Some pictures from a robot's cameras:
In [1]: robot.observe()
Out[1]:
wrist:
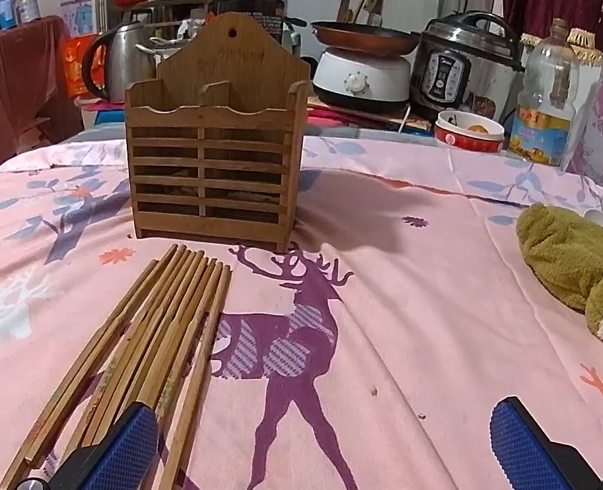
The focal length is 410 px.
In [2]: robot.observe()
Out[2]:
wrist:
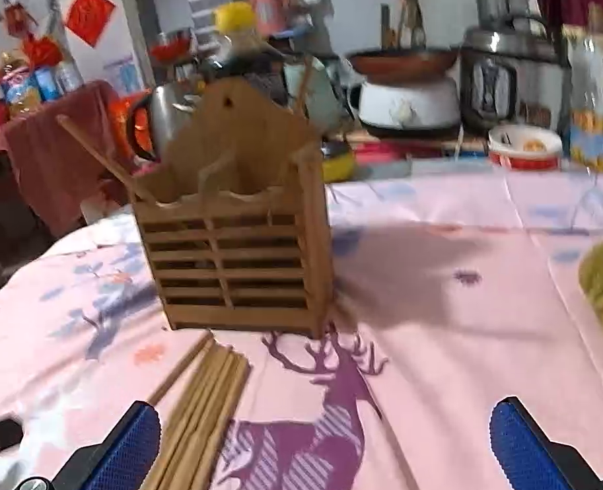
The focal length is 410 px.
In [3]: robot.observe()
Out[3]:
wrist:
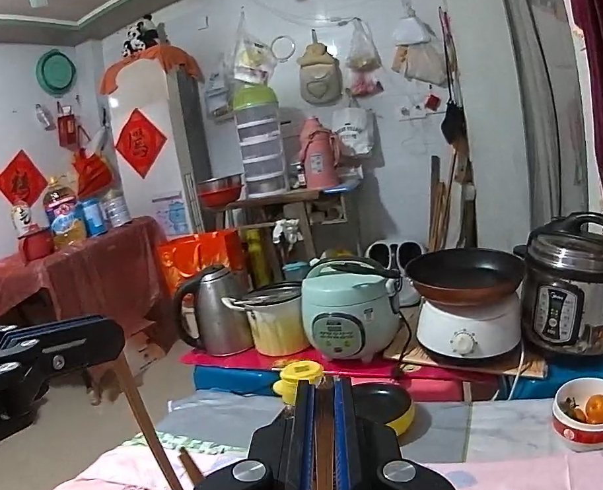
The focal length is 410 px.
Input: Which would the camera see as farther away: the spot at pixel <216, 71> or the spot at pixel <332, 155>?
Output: The spot at pixel <216, 71>.
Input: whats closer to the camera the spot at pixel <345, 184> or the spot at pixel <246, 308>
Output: The spot at pixel <246, 308>.
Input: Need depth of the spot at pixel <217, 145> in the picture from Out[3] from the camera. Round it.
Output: 255 centimeters.
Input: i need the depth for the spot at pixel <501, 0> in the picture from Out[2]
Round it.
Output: 165 centimeters.
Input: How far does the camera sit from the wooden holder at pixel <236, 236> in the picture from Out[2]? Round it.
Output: 29 centimeters.
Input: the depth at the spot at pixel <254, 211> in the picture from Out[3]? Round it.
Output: 227 centimeters.
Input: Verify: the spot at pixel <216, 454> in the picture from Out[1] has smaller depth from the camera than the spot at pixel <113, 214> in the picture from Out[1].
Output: Yes.
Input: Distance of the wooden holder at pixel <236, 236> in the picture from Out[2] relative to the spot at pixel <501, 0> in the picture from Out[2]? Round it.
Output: 215 centimeters.
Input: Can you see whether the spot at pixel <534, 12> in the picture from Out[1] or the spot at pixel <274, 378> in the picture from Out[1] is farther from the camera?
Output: The spot at pixel <534, 12> in the picture from Out[1].
